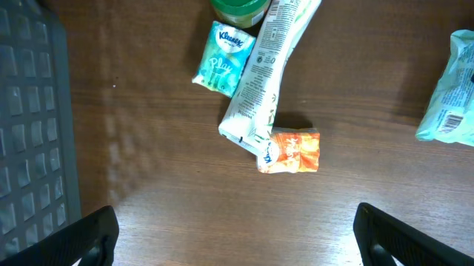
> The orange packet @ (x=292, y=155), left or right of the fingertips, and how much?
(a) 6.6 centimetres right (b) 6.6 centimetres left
a
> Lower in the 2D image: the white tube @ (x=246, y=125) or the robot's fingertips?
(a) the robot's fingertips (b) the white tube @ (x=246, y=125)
a
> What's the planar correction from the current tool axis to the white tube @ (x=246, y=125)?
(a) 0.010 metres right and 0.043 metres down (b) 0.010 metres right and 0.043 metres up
a
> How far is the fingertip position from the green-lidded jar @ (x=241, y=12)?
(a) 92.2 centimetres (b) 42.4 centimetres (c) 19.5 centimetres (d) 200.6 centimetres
c
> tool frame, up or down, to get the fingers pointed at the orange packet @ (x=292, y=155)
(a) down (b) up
a
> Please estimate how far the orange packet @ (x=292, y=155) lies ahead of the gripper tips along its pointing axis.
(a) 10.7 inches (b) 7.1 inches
b
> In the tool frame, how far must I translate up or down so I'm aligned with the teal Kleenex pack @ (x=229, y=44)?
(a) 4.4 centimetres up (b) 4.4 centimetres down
a
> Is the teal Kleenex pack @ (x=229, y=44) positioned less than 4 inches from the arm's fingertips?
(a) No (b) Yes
a
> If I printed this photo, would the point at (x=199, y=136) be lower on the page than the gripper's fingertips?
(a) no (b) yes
a
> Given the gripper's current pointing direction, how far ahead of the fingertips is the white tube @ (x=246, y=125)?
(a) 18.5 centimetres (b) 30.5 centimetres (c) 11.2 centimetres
a
